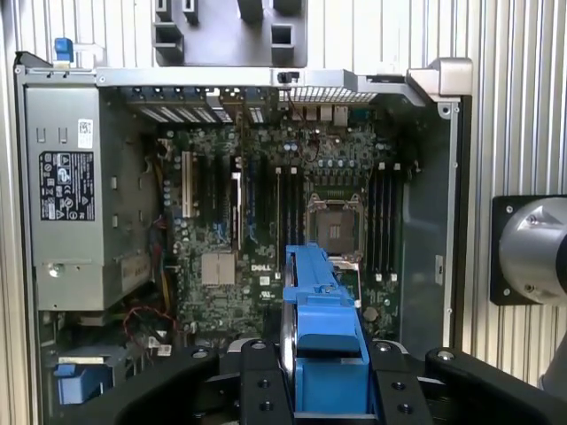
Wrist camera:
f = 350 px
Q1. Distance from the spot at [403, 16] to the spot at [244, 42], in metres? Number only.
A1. 0.226

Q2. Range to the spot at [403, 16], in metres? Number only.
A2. 0.486

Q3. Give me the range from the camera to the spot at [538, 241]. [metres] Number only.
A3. 0.455

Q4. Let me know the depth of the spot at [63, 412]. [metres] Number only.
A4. 0.379

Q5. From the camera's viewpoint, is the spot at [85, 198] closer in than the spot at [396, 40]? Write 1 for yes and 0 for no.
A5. 1

